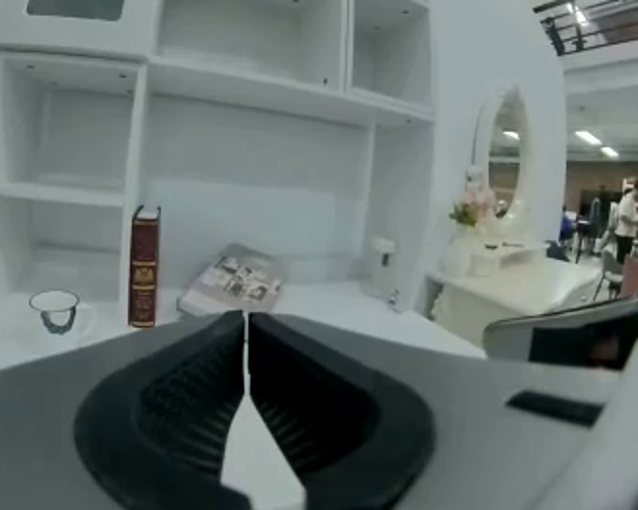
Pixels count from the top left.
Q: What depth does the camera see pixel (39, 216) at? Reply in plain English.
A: Pixel (39, 216) sits about 52.3 centimeters away.
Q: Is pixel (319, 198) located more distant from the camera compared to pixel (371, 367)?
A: Yes
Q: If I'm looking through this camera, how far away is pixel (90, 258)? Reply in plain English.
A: It's roughly 61.5 centimeters from the lens.
